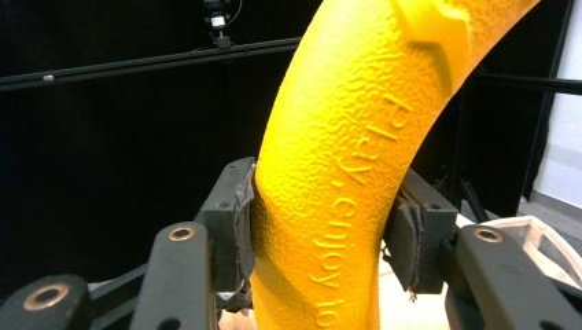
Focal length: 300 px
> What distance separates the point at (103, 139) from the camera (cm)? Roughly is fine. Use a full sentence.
In camera coordinates, the point at (103, 139) has a depth of 105 centimeters.
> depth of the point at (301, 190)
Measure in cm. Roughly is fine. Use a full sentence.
The point at (301, 190) sits 8 centimeters from the camera.
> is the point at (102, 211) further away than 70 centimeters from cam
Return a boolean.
true
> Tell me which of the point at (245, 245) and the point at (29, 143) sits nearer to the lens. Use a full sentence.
Measured from the camera, the closer of the point at (245, 245) and the point at (29, 143) is the point at (245, 245).
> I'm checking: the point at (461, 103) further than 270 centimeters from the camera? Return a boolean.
false
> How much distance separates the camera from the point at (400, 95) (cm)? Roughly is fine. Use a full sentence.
The point at (400, 95) appears at a camera distance of 7 centimeters.
